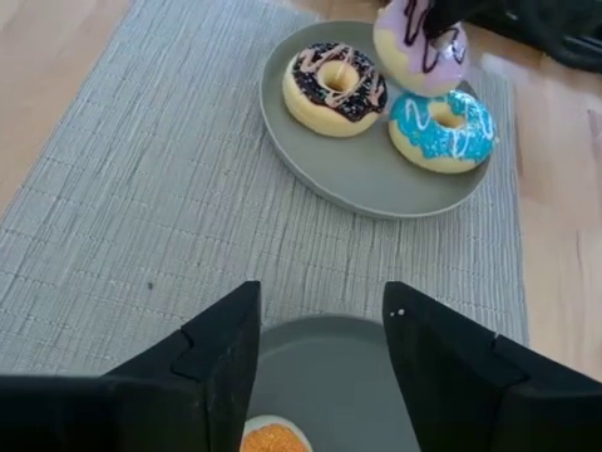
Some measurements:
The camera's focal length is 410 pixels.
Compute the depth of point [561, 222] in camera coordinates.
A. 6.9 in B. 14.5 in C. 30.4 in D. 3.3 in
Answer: B.
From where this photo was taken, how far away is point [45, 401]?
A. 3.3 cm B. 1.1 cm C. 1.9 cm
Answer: A.
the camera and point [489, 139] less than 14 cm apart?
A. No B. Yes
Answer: A.
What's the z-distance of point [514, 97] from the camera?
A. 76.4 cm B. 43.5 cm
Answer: B.
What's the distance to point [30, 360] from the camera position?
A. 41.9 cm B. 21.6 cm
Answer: B.
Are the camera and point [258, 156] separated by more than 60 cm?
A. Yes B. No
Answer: B.
